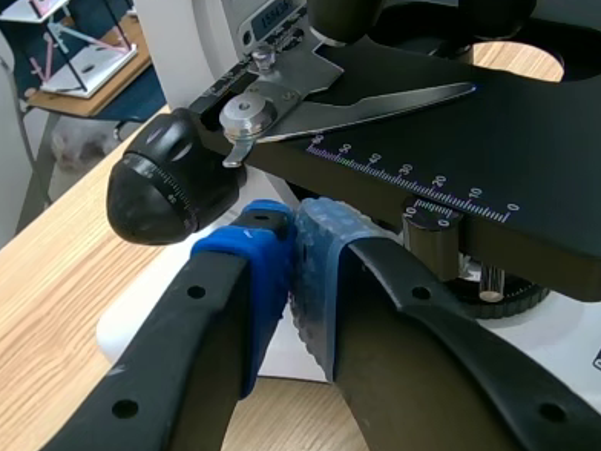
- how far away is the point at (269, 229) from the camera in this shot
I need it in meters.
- It's about 0.118 meters away.
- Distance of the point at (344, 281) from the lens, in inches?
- Roughly 4.3 inches from the viewpoint.
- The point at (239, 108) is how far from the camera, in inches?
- Maybe 7.2 inches.
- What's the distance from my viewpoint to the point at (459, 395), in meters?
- 0.077 meters, roughly.
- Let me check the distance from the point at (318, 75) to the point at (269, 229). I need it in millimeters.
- Somewhere around 88 millimeters.
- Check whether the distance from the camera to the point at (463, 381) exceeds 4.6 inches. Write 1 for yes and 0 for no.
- 0
